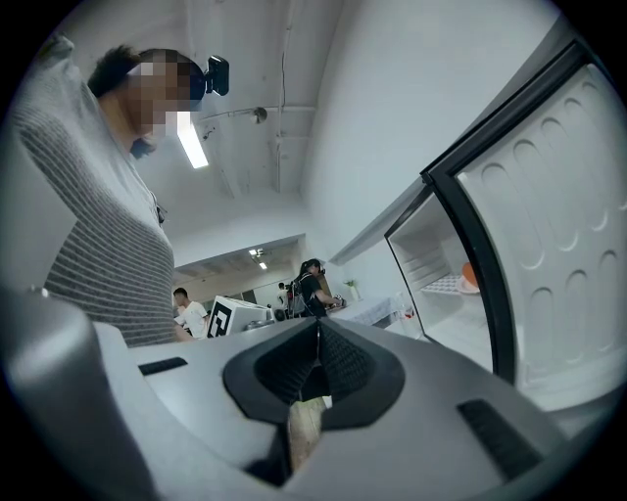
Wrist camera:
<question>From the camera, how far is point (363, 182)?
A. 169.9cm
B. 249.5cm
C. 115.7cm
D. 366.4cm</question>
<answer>C</answer>
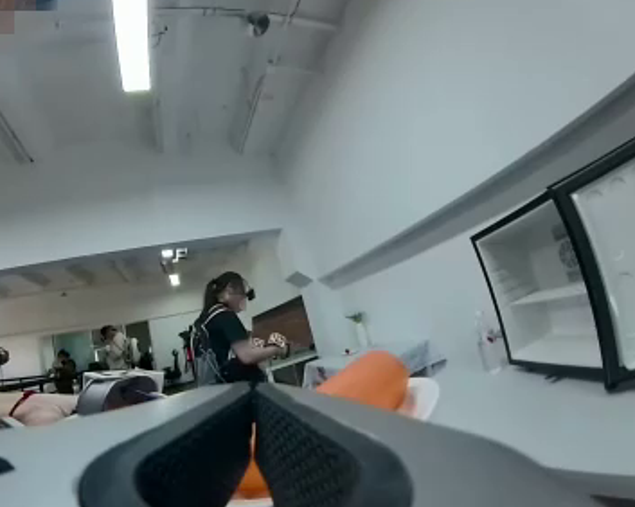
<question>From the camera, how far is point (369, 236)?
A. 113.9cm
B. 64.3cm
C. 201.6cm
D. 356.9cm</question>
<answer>C</answer>
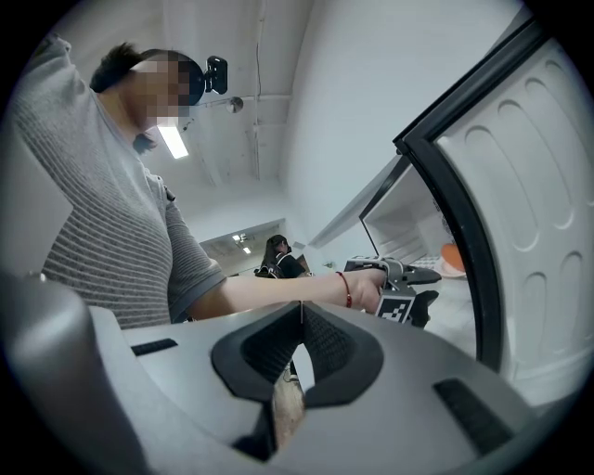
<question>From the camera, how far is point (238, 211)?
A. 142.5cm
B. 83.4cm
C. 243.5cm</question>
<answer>C</answer>
